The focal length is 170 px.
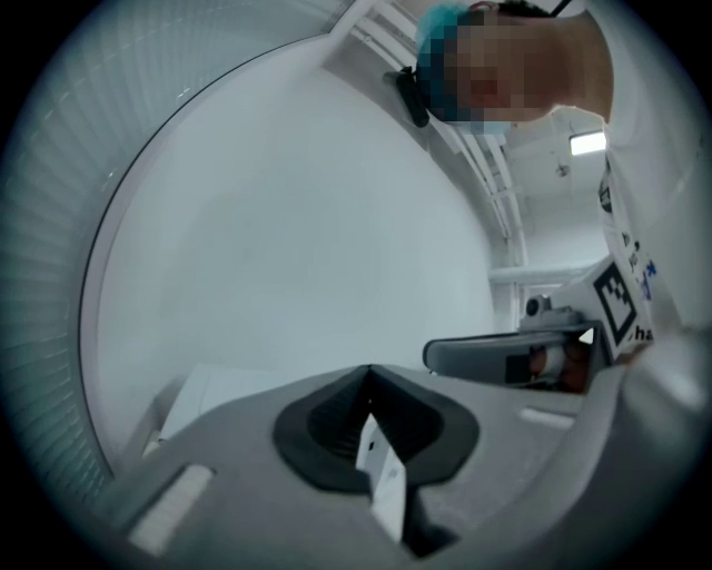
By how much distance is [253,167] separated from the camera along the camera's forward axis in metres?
0.449

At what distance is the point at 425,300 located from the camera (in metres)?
1.020

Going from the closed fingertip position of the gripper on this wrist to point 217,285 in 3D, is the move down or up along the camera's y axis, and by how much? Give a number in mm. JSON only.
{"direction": "up", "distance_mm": 47}

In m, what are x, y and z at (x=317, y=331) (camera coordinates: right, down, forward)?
(-0.154, 0.171, 0.577)

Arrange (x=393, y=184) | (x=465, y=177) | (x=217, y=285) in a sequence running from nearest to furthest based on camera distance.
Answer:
(x=217, y=285)
(x=393, y=184)
(x=465, y=177)

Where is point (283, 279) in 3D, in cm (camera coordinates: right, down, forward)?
(-25.0, -1.1, 51.2)

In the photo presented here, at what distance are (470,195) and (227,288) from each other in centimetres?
276.6

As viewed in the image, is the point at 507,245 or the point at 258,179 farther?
the point at 507,245

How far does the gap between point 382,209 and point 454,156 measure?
2036 millimetres

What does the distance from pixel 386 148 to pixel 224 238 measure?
1058 millimetres

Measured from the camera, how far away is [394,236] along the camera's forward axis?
869 millimetres

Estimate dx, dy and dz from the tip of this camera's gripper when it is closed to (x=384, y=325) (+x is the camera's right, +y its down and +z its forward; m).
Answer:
(0.105, 0.149, 0.674)

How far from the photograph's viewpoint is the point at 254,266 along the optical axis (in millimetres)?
456

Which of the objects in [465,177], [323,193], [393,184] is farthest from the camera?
[465,177]

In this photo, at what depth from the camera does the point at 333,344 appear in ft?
2.008

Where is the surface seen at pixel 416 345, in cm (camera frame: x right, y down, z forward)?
(33.5, 37.5, 94.6)

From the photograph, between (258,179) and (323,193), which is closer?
(258,179)

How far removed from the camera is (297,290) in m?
0.542

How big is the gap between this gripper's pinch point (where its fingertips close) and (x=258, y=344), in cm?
48.4

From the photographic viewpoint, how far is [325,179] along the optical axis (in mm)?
631

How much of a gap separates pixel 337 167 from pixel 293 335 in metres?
0.728

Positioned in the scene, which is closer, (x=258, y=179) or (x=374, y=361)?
(x=258, y=179)

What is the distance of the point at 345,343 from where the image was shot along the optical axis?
25.42 inches

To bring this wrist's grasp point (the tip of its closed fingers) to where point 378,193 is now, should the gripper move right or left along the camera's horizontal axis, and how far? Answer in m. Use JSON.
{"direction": "right", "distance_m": 0.088}

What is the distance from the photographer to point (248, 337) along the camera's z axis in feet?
1.414

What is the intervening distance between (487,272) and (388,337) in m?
2.280

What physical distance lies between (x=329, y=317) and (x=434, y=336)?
818 mm
